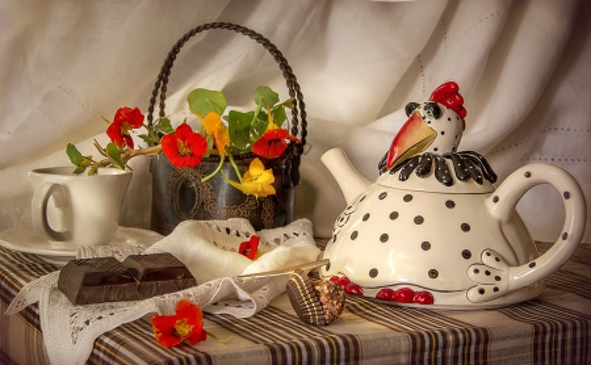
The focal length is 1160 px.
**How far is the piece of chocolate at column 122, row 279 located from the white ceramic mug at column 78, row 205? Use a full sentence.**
The real-world distance between the piece of chocolate at column 122, row 279 and the white ceramic mug at column 78, row 205 is approximately 8.0 in.

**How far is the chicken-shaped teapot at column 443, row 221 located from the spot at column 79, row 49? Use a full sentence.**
The real-world distance between the chicken-shaped teapot at column 443, row 221 and the spot at column 79, row 49 is approximately 22.0 in.

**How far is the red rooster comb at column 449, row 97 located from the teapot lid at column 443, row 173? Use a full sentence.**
The real-world distance between the red rooster comb at column 449, row 97 and the teapot lid at column 443, row 173 is approximately 3.1 in.

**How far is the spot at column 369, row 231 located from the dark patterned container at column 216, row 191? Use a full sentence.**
The real-world distance between the spot at column 369, row 231 and the dark patterned container at column 216, row 191 is approximately 10.3 in.

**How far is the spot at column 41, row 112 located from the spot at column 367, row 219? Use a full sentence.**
The real-world distance between the spot at column 41, row 112 and the spot at column 367, row 219 is approximately 19.1 in.

